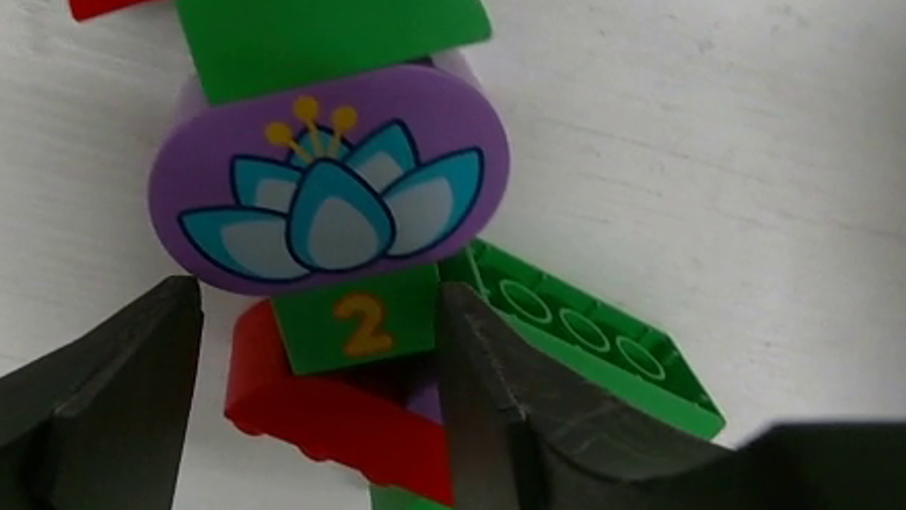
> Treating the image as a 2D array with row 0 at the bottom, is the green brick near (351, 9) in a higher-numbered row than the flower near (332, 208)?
Yes
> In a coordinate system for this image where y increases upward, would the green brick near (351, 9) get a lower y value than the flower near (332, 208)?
No
